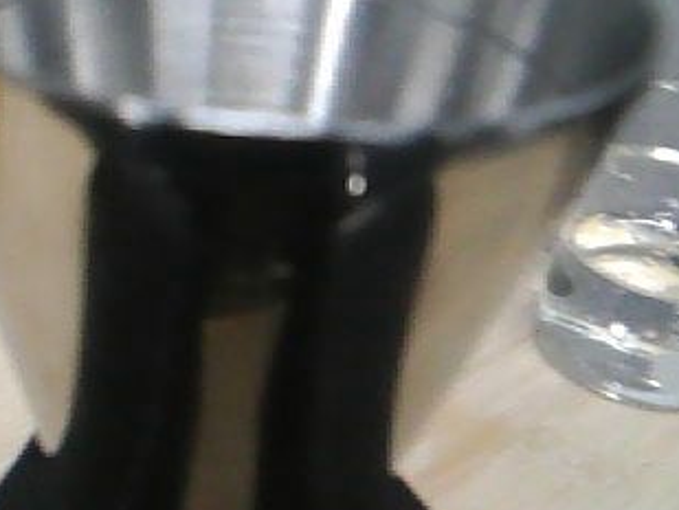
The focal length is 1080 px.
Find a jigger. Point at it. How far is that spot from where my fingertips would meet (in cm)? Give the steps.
Where the fingertips would meet: at (199, 456), depth ≈ 11.6 cm
Jigger: at (234, 143), depth ≈ 4.8 cm
Forward = object depth - fingertip depth = 4.8 - 11.6 = -6.8 cm
Right of the fingertips ≈ 0.2 cm
Down from the fingertips ≈ -3.3 cm
Distance = sqrt(forward^2 + right^2 + down^2) = sqrt((-6.8)^2 + 0.2^2 + (-3.3)^2) = 7.6 cm
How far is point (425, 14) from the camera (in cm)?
9.8
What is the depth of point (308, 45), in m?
0.10
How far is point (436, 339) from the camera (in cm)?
6.1
